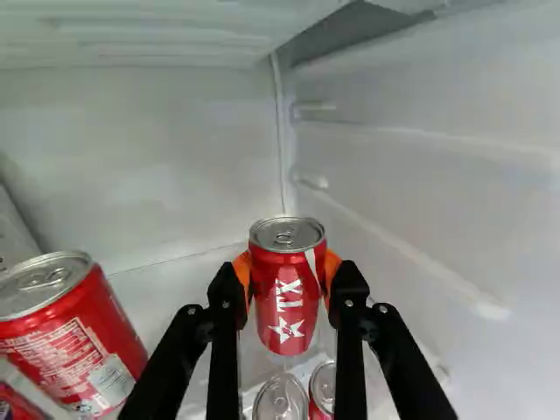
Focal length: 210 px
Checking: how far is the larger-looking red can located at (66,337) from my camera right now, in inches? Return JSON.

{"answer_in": 4.0}

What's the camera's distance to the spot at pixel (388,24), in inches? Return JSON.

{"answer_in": 5.5}

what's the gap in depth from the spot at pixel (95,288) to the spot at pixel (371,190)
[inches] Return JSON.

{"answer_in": 2.8}

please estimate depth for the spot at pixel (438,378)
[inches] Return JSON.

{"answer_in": 6.2}

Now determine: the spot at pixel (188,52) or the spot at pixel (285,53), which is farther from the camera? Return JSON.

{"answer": "spot at pixel (285,53)"}

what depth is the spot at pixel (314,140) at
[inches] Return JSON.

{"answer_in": 9.9}

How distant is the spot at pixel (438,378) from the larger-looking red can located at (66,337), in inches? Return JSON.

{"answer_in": 9.7}

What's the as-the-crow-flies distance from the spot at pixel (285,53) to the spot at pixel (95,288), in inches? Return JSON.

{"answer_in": 12.3}

